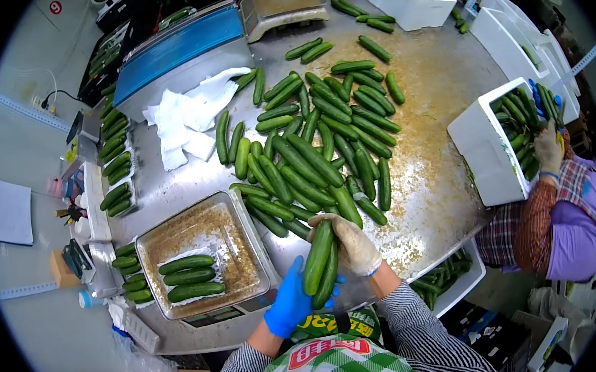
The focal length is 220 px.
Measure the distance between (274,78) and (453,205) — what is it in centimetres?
67.9

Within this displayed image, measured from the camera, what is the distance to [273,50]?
0.65m

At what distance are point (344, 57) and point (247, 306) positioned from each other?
80.5cm

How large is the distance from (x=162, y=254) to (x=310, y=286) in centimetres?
38.4

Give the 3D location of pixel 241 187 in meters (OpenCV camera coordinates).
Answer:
(-0.141, 0.003, 0.527)

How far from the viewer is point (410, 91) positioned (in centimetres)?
58.3

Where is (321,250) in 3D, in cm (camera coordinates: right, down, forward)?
(3.8, 10.5, 33.8)

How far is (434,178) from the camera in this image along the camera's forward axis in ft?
1.75

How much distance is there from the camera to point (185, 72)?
1.714 ft

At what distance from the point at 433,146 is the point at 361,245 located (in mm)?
425

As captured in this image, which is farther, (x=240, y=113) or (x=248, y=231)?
(x=240, y=113)

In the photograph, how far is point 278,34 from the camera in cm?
68.5

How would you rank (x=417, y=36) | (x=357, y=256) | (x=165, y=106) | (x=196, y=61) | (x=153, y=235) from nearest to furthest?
(x=357, y=256)
(x=153, y=235)
(x=196, y=61)
(x=165, y=106)
(x=417, y=36)

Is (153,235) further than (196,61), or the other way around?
(196,61)

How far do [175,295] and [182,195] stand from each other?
0.992 ft

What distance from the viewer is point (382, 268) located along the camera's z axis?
0.35m

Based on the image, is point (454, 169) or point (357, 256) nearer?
point (357, 256)

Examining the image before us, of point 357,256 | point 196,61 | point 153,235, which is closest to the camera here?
point 357,256

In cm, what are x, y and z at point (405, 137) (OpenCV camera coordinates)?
(31.0, -14.0, 55.6)

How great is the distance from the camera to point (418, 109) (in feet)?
1.87

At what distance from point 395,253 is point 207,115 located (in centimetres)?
67.3

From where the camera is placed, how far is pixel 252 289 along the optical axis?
414 millimetres

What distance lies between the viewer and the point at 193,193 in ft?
1.89
